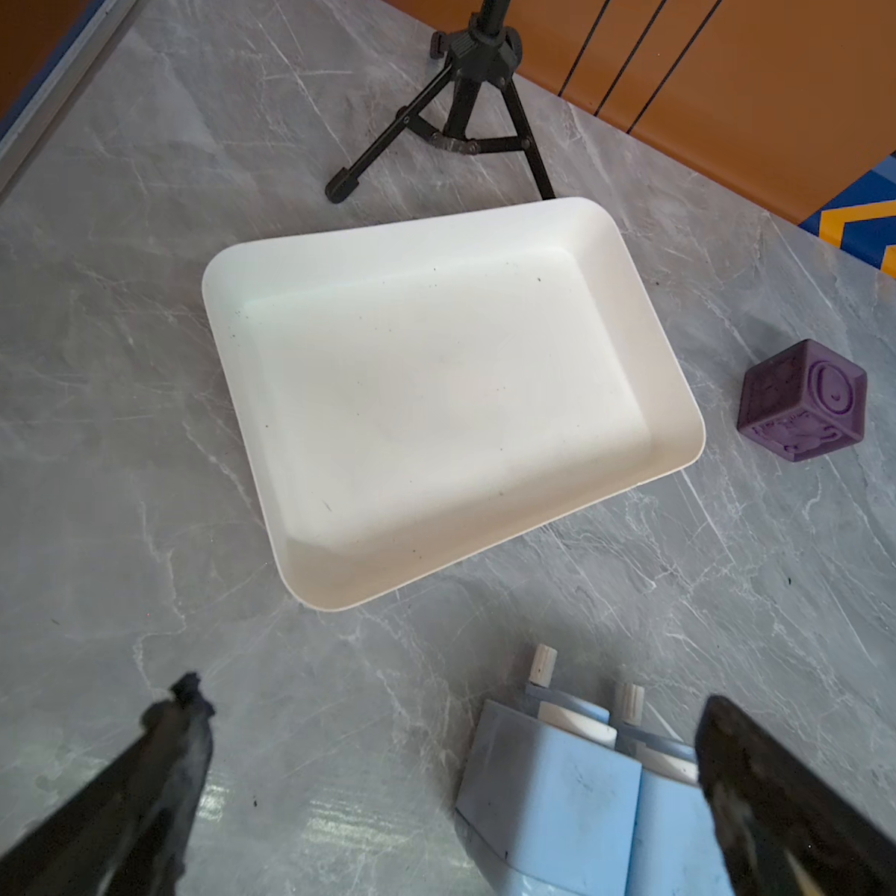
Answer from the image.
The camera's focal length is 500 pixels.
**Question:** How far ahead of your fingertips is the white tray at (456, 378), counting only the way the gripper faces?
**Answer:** 9.8 inches

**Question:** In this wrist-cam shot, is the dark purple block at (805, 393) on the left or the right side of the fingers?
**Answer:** right

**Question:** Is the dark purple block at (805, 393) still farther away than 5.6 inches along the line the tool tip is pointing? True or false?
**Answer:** true

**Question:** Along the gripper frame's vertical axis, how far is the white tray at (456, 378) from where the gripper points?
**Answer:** 1.0 inches down

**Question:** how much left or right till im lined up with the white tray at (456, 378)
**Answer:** 0.1 inches to the left

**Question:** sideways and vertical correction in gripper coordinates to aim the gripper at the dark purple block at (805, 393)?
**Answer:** 9.4 inches to the right / 1.6 inches down

